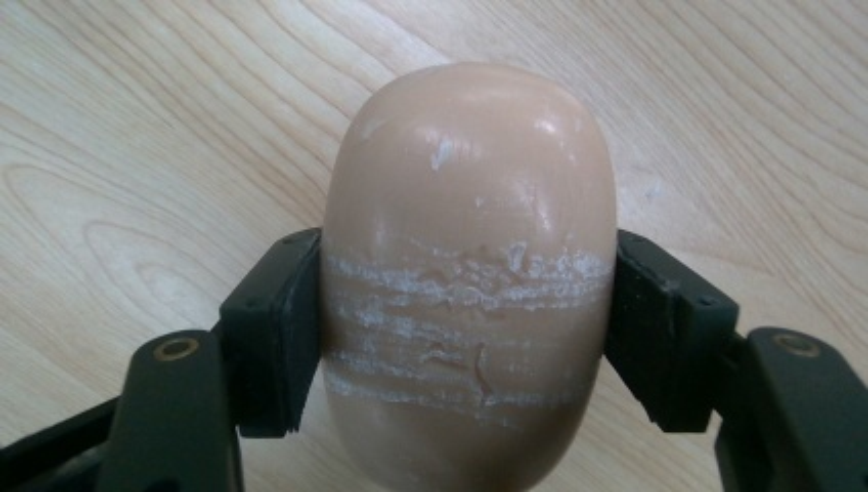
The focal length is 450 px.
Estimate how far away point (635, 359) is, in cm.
8.4
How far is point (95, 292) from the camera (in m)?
0.148
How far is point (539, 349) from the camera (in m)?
0.080
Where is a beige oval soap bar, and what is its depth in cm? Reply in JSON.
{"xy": [467, 228], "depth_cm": 7.5}
